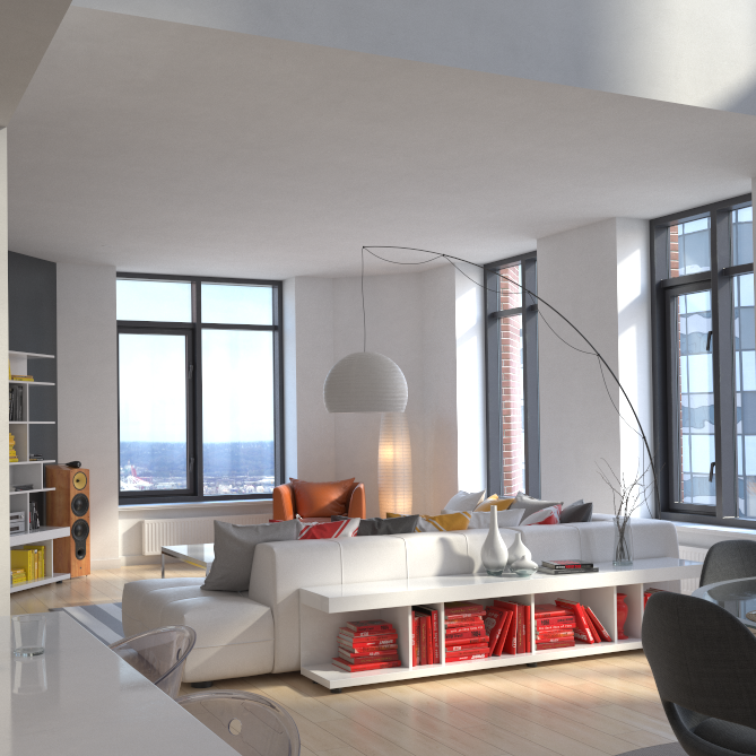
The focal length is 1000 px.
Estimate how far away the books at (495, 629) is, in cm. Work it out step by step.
Edges: (498, 608), (489, 656)
True span: about 27.7 cm
Span in pixels = sqrt((498 - 489)^2 + (656 - 608)^2) = 49 px
Depth = focal length * true span / span in pixels = 1000 * 27.7 / 49 = 565.3 cm
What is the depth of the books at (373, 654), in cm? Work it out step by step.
Edges: (338, 654), (398, 655)
True span: about 32.4 cm
Span in pixels = sqrt((398 - 338)^2 + (655 - 654)^2) = 60 px
Depth = focal length * true span / span in pixels = 1000 * 32.4 / 60 = 540.0 cm
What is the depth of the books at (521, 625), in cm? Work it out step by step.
Edges: (522, 604), (523, 653)
True span: about 28.1 cm
Span in pixels = sqrt((523 - 522)^2 + (653 - 604)^2) = 49 px
Depth = focal length * true span / span in pixels = 1000 * 28.1 / 49 = 573.5 cm
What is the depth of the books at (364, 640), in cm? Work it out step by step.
Edges: (338, 640), (398, 639)
True span: about 31.9 cm
Span in pixels = sqrt((398 - 338)^2 + (640 - 639)^2) = 60 px
Depth = focal length * true span / span in pixels = 1000 * 31.9 / 60 = 531.7 cm
